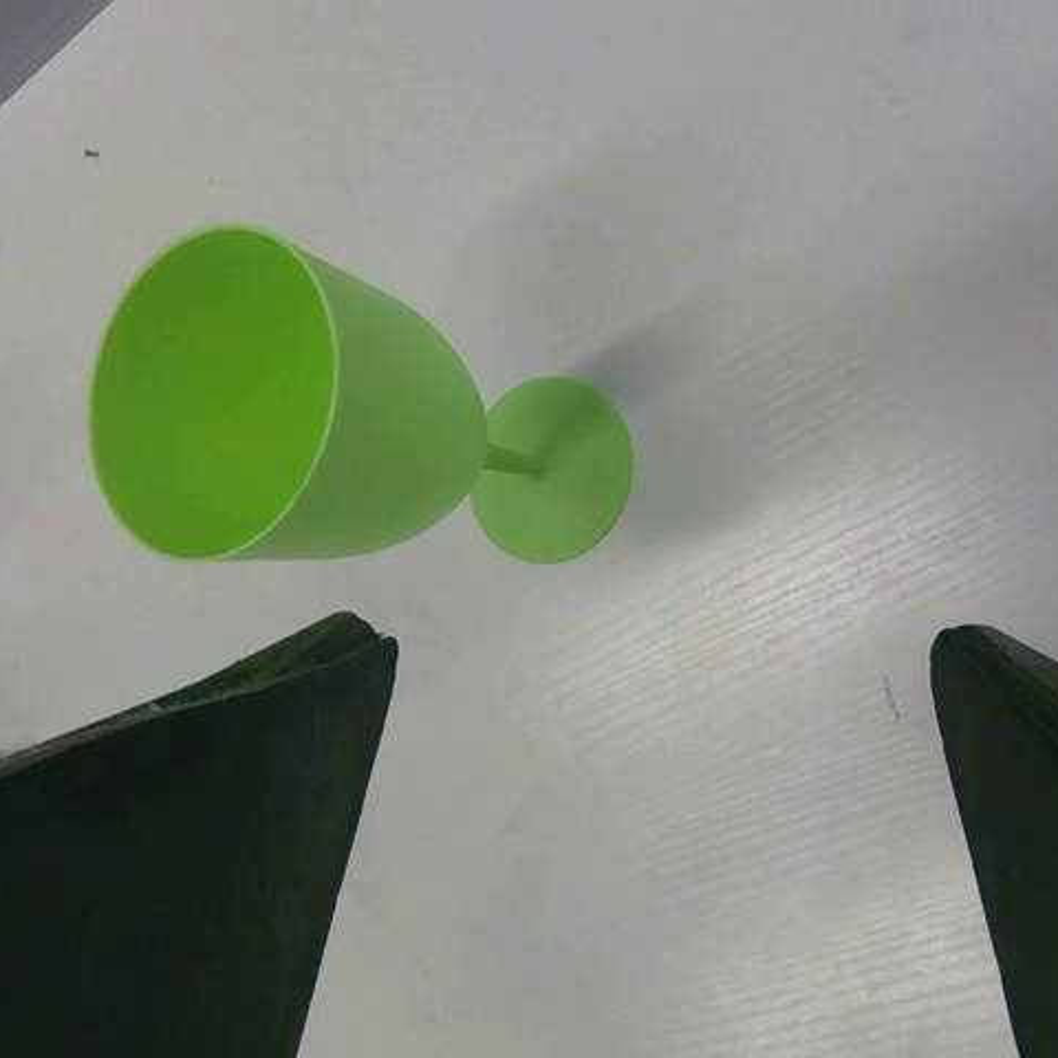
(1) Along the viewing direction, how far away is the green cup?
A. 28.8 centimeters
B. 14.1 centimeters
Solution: A.
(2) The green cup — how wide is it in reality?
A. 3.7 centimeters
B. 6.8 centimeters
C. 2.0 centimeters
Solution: B.
